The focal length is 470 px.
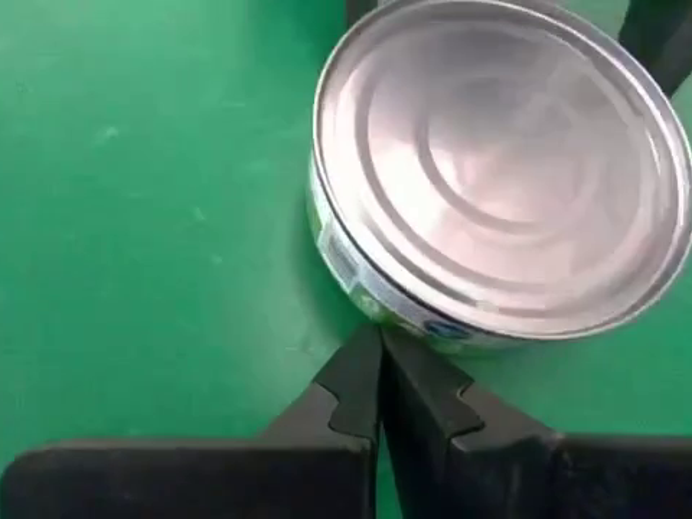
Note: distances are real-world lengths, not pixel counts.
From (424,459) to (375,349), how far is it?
0.02 metres

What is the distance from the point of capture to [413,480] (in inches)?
2.95

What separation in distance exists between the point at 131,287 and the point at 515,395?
98 millimetres

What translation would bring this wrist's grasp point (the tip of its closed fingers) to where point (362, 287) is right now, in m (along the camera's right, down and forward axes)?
(-0.006, -0.014, -0.014)

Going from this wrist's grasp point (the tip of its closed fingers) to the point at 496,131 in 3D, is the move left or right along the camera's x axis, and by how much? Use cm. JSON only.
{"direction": "right", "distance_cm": 2.2}

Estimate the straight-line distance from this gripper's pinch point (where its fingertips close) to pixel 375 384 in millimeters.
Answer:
37

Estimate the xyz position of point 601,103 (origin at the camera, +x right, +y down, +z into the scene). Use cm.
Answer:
(5.6, -3.4, 10.1)

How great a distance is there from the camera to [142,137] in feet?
0.42

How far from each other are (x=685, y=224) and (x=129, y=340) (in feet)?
0.40

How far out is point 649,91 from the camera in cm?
10.4

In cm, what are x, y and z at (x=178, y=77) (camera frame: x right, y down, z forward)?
(-4.9, -5.3, 13.5)

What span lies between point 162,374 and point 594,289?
0.308ft

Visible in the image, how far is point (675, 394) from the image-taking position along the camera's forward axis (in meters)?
0.12

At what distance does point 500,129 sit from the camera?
9.7cm

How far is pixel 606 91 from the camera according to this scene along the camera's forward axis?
10.3 cm

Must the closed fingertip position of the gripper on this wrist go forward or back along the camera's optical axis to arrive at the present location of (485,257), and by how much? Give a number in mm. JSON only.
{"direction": "back", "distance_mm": 22}

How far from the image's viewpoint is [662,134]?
100 mm

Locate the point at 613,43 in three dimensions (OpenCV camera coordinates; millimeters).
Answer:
(61, -49, 106)

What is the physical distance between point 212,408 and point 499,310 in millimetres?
67

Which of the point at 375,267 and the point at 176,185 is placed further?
the point at 176,185

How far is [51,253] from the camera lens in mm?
113

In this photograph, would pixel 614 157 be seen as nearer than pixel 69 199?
Yes

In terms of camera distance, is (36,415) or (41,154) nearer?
(36,415)

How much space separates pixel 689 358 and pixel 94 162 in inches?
6.62

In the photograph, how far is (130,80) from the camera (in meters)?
0.13
